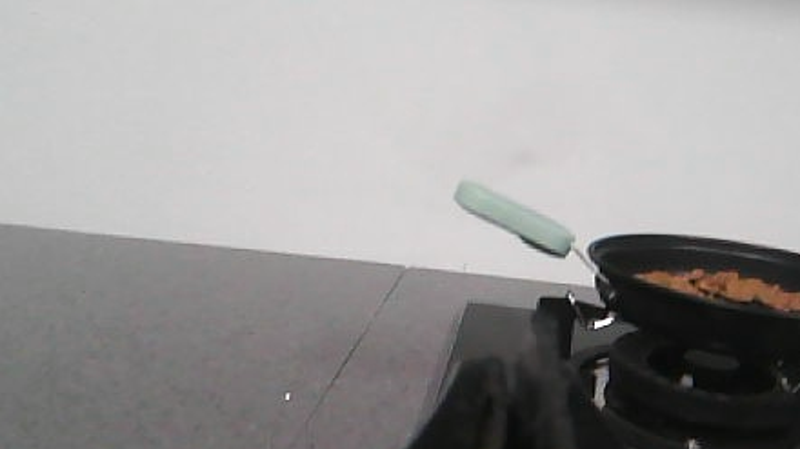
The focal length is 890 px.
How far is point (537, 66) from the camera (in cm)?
71.7
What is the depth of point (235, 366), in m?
0.509
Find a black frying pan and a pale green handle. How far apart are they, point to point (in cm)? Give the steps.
Black frying pan: pixel (746, 329), depth ≈ 39.8 cm
Pale green handle: pixel (482, 202), depth ≈ 42.5 cm
Gap across the image ≈ 13.2 cm
Depth gap = 42.5 - 39.8 = 2.7 cm
Distance = √(gap across the image² + depth gap²) = √(13.2² + 2.7²) = 13.5 cm
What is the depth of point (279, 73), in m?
0.723
